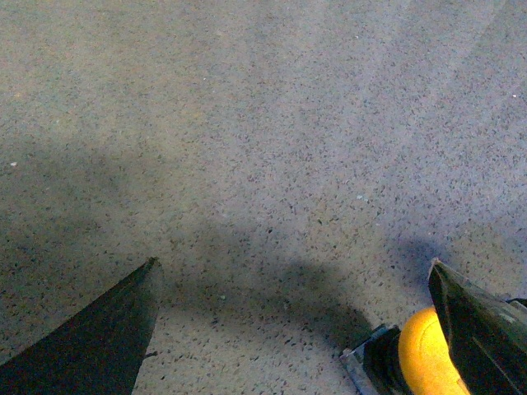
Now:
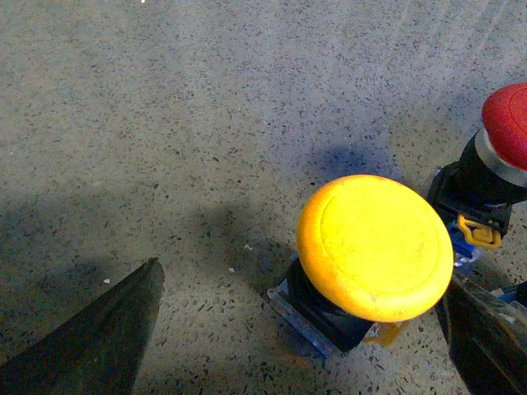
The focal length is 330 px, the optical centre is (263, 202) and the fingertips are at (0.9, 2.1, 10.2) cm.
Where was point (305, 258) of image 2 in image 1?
[405, 360]
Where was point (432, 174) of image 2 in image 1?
[498, 290]
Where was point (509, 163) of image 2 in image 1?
out of view
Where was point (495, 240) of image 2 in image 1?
out of view
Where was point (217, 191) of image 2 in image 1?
[316, 250]
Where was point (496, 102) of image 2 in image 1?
out of view
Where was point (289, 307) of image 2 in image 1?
[359, 369]
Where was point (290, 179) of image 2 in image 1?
[375, 257]
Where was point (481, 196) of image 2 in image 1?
out of view
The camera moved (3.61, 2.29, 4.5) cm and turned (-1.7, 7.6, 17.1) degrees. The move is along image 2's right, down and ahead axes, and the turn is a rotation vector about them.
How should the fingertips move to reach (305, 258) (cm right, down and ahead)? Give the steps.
In image 1: (405, 360)
Lens distortion: small
Corrected for the turn = (405, 360) rotated by (1.7, -7.6, -17.1) degrees = (390, 301)
Shift in x = 390 - 305 = 85 px
Pixels from centre = 390 - 263 = 127 px
Depth = (focal length × move right - pixels from centre × move ahead) / shift = (330 × 3.61 - 127 × 4.5) / 85 = (1191.3 - 571.5) / 85 = 619.8 / 85 = 7.3 cm
Right of the camera = (x - centre x) × depth / focal length = (305 - 263) × 7.3 / 330 = 0.9 cm
Down from the camera = (y - centre y) × depth / focal length = (258 - 202) × 7.3 / 330 = 1.2 cm
From the fingertips = (right, down, depth) - fingertips = (0.9, 1.2, 7.3) - (0.9, 2.1, 10.2) = (0.0, -0.9, -2.9) cm
Would the fingertips close on that exact spot? no
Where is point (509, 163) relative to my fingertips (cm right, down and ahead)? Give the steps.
In image 1: out of view, so can't triangulate
Estimated depth ≈ 10.7 cm
Right of the camera = (x - centre x) × depth / focal length = (509 - 263) × 10.7 / 330 = 8.0 cm
Down from the camera = (y - centre y) × depth / focal length = (163 - 202) × 10.7 / 330 = -1.3 cm
From the fingertips = (right, down, depth) - fingertips = (8.0, -1.3, 10.7) - (0.9, 2.1, 10.2) = (7.1, -3.4, 0.5) cm
Would the fingertips close on that exact spot? no
